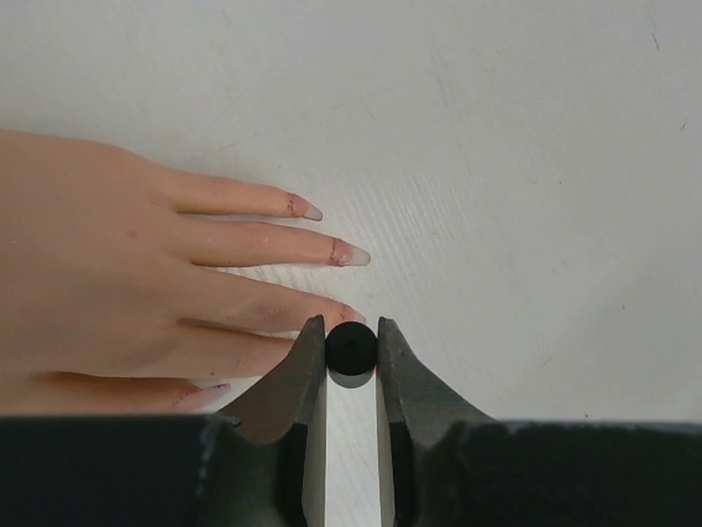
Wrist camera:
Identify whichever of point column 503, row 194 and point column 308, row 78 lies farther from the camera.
Point column 503, row 194.
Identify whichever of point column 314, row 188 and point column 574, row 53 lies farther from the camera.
Point column 574, row 53.
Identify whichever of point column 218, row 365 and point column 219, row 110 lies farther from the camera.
Point column 219, row 110.
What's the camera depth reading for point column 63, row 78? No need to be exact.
17 cm.
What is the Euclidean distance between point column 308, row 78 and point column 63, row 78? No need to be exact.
9 cm.
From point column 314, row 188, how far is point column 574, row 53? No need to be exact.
21 cm.
